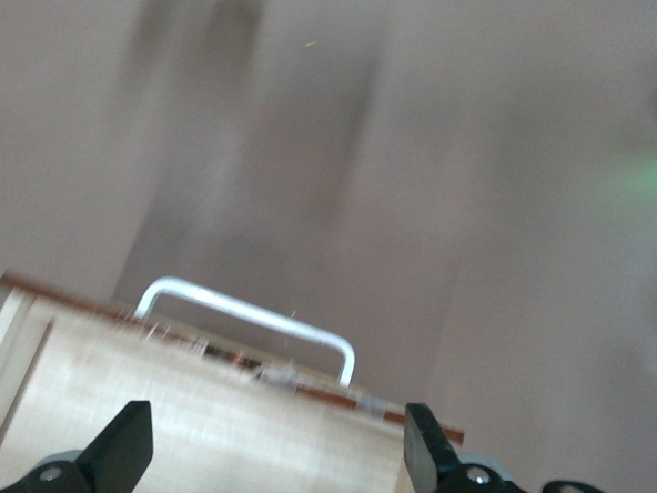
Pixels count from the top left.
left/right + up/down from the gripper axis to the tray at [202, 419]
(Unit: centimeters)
left by 7.2 and down by 7.7
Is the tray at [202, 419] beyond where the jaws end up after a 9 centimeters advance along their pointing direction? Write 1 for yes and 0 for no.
1
